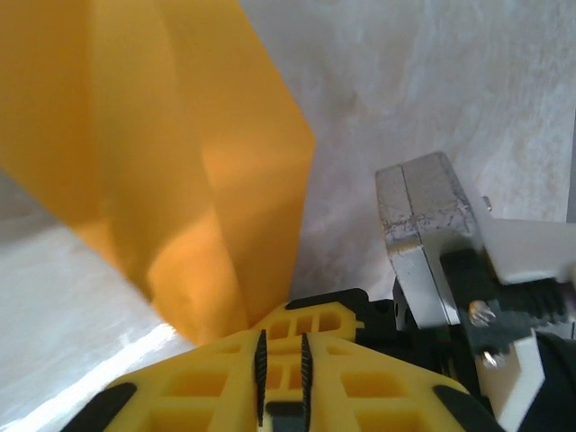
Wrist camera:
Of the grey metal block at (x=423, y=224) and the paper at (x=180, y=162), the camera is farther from the paper.
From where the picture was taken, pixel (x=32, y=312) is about 11 centimetres away.
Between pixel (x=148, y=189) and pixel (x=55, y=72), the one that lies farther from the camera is pixel (x=148, y=189).
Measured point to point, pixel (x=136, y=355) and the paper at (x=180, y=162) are 8 centimetres apart.
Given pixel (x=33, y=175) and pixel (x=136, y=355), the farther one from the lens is pixel (x=136, y=355).
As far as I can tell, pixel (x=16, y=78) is 10 centimetres from the camera.
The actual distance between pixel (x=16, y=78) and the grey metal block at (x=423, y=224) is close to 12 centimetres.
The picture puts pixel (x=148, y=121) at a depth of 12 centimetres.
